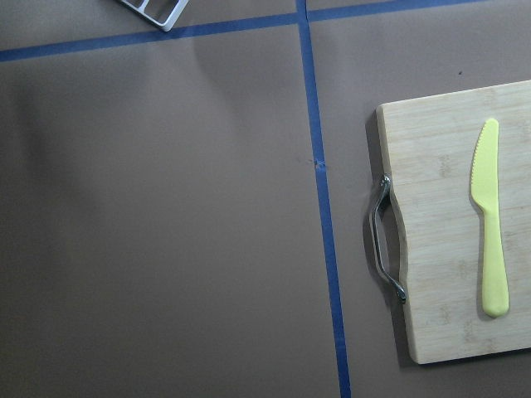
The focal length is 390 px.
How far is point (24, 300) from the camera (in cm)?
36.0
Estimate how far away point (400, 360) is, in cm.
36.2
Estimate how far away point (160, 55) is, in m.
0.352
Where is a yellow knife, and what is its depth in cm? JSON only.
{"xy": [484, 177], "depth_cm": 33.9}
